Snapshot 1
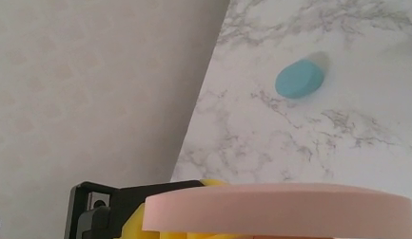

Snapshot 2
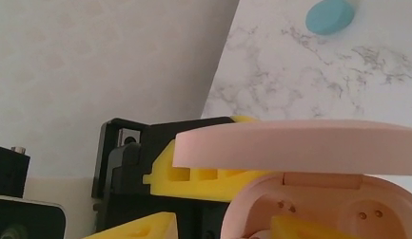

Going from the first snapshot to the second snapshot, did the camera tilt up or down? down
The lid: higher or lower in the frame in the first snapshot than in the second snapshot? lower
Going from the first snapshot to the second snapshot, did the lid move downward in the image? no
